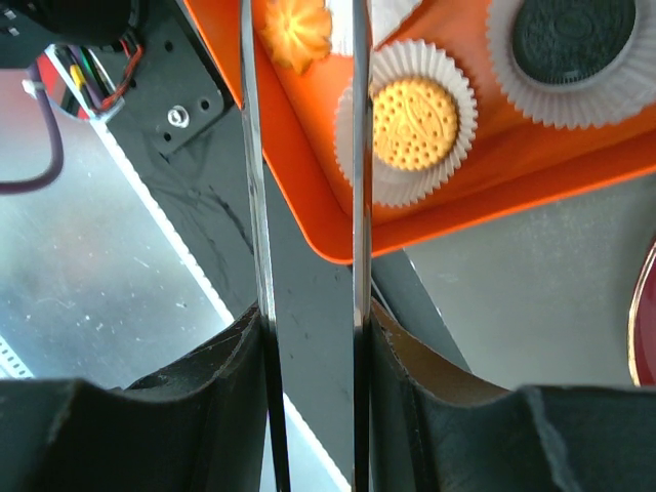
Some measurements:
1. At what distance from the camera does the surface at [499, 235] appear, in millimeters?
231 mm
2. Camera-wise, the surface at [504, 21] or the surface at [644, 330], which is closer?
the surface at [504, 21]
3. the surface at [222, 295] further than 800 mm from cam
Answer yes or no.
no
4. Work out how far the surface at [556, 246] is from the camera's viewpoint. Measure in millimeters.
222 mm
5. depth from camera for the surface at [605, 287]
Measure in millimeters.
222 mm
